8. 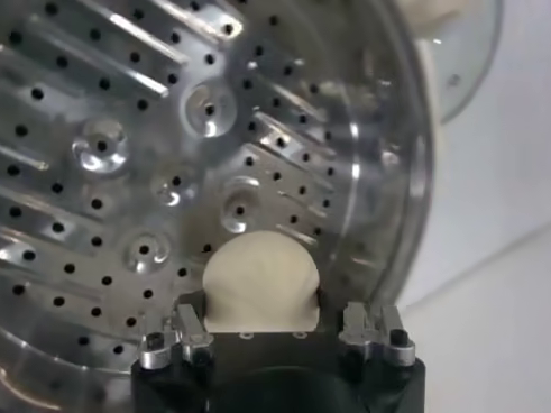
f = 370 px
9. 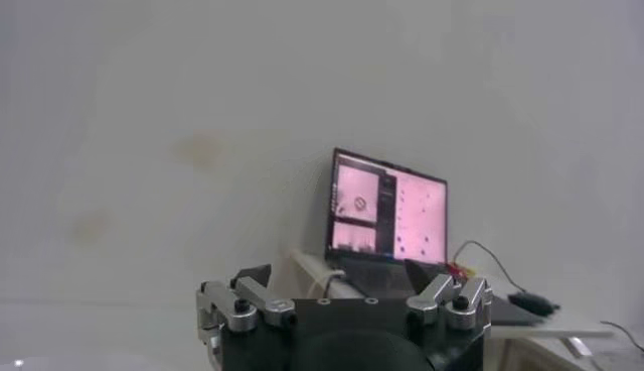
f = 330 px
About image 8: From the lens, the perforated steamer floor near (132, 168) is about 22.9 cm away.
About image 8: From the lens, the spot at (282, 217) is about 27.9 cm away.
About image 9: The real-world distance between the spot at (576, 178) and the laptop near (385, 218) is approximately 92.1 cm.
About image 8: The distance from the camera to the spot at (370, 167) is 27.9 cm.
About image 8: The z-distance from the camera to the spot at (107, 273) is 23.6 cm.
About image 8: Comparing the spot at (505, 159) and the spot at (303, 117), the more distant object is the spot at (505, 159).
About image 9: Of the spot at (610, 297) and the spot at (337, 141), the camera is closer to the spot at (337, 141).
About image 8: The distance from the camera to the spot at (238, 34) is 24.1 cm.
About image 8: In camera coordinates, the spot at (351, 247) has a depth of 28.9 cm.
